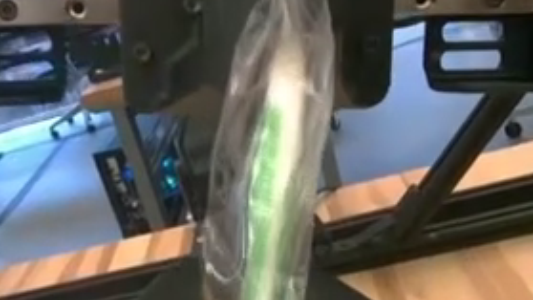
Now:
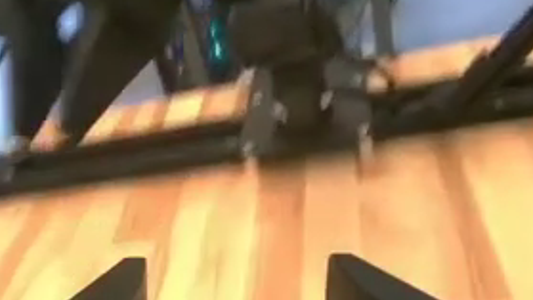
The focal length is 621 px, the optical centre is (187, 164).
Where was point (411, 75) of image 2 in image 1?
[350, 209]
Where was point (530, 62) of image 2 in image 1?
[458, 193]
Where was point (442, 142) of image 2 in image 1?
[383, 276]
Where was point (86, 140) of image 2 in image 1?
[30, 287]
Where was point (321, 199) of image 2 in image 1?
out of view
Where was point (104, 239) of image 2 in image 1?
out of view
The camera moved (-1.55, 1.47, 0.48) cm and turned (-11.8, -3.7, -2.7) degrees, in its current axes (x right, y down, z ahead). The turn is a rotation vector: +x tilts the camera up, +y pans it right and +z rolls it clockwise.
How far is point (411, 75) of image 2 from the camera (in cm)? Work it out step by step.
Same point in image 1: (350, 209)
Lens distortion: small
Corrected for the turn = (350, 209) rotated by (11.8, 3.7, 2.7) degrees = (395, 89)
Parallax in x = 395 - 411 = -16 px
Pixels from centre = 395 - 187 = 208 px
Depth = (focal length × move right - pixels from centre × move ahead) / parallax = (621 × (-1.55) - 208 × 0.48) / (-16) = (-962.55 - 99.84) / (-16) = -1062.39 / (-16) = 66.4 cm
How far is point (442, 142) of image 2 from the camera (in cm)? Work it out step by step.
Same point in image 1: (383, 276)
Lens distortion: small
Corrected for the turn = (383, 276) rotated by (11.8, 3.7, 2.7) degrees = (422, 158)
Parallax in x = 422 - 442 = -20 px
Pixels from centre = 422 - 187 = 235 px
Depth = (focal length × move right - pixels from centre × move ahead) / parallax = (621 × (-1.55) - 235 × 0.48) / (-20) = (-962.55 - 112.8) / (-20) = -1075.35 / (-20) = 53.8 cm
